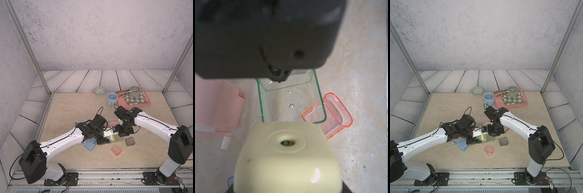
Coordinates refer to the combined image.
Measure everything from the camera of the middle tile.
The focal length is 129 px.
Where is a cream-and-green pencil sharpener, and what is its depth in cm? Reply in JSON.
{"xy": [287, 158], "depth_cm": 5.7}
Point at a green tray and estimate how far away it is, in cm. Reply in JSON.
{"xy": [287, 98], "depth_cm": 22.9}
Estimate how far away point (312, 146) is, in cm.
6.4
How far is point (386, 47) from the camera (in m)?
0.235
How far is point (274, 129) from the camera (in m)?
0.077
